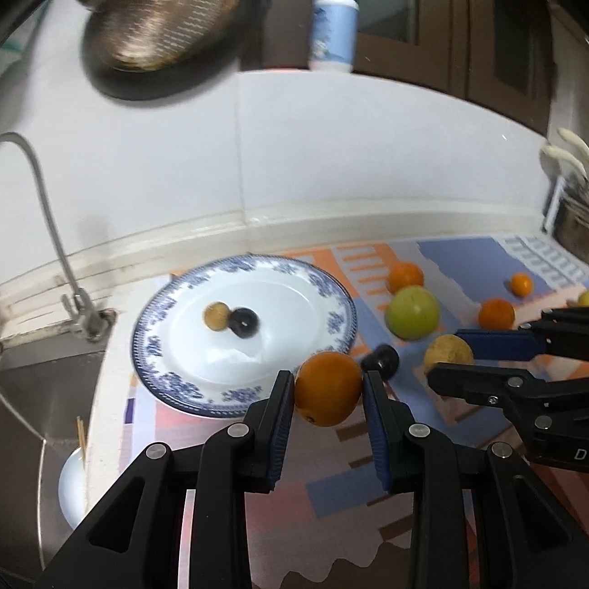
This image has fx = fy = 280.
If a zoomed-in crop is centered on the green fruit at (x=412, y=311) and I want it on the tap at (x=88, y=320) instead, which way do I slide the crop, right or left?

left

Scanning the image column by column from right to left, which do you reach first, the tap or the green fruit at (x=412, y=311)?

the green fruit

